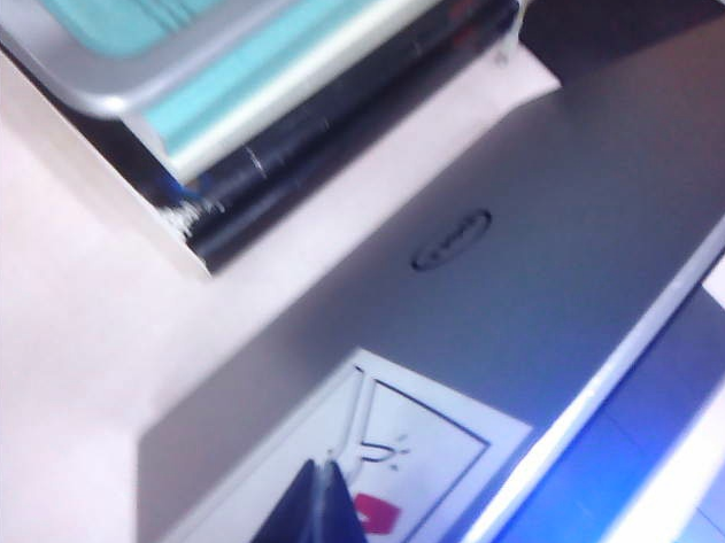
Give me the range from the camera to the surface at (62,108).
0.271m

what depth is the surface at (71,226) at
0.305m

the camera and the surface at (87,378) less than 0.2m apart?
nope

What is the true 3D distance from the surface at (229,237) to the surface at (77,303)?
0.092m

